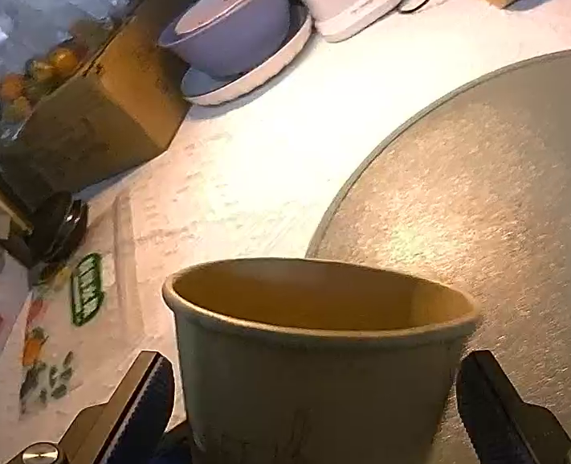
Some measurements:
camera distance the spot at pixel <185, 173> minus the spot at pixel <252, 373>: 39.6 cm.
the spot at pixel <64, 222> distance from lens: 49.9 cm.
the spot at pixel <56, 214> distance from lens: 50.3 cm.
the spot at pixel <126, 248> rearward offset from the spot at pixel <553, 403>: 28.1 cm.
